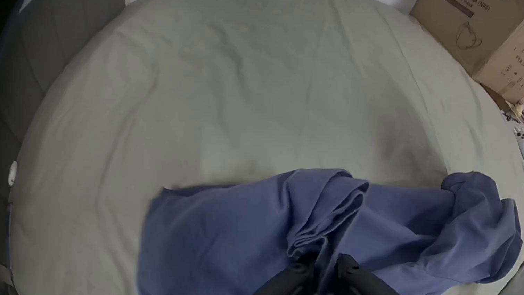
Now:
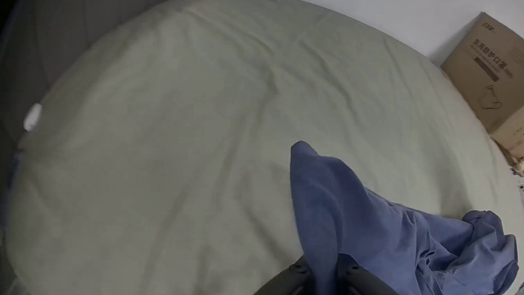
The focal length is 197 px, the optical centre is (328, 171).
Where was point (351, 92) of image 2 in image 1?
[249, 57]
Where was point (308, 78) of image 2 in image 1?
[199, 58]
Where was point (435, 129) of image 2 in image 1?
[379, 74]
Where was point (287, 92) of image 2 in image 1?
[171, 81]
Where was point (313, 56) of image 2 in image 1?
[216, 33]
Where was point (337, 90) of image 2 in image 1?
[229, 60]
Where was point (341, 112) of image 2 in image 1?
[224, 83]
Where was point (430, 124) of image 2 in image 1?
[370, 69]
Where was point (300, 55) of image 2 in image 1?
[202, 36]
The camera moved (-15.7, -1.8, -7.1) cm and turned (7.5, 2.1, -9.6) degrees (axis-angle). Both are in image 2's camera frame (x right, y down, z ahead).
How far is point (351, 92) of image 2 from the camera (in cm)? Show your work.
Same point in image 1: (249, 57)
Lens distortion: too large to triangulate
Estimated depth: about 36.6 cm
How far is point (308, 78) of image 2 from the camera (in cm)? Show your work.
Same point in image 1: (199, 58)
Lens distortion: too large to triangulate
Estimated depth: about 33.8 cm
